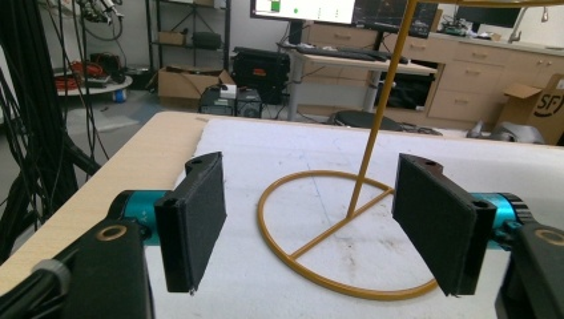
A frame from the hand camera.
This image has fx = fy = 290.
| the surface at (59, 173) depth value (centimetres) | 93.8 |
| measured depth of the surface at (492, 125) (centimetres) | 289.4 |
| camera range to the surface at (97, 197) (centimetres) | 27.0 |
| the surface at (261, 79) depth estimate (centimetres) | 274.9 |
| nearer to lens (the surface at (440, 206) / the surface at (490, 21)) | surface at (440, 206) |
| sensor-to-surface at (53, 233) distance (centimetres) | 21.9 |
